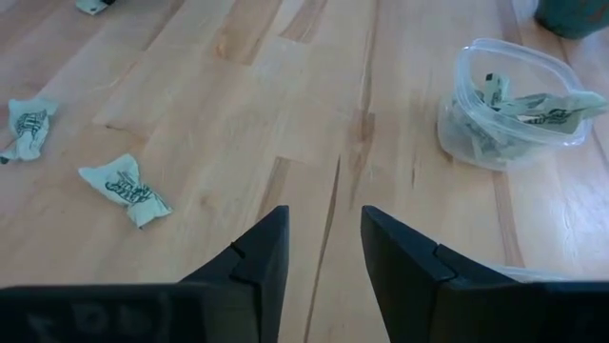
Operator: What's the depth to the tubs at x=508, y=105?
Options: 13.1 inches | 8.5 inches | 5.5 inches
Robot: 8.5 inches
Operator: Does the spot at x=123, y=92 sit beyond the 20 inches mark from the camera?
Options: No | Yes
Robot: No
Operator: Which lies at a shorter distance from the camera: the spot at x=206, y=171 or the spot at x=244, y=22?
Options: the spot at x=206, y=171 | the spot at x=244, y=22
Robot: the spot at x=206, y=171
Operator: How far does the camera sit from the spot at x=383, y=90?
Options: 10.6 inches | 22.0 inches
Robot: 10.6 inches
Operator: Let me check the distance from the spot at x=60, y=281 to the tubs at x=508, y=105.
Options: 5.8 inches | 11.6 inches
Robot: 11.6 inches
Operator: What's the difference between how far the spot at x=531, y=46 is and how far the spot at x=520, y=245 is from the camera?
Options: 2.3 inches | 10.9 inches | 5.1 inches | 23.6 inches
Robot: 5.1 inches
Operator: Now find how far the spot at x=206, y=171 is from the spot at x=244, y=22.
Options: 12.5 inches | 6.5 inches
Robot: 6.5 inches
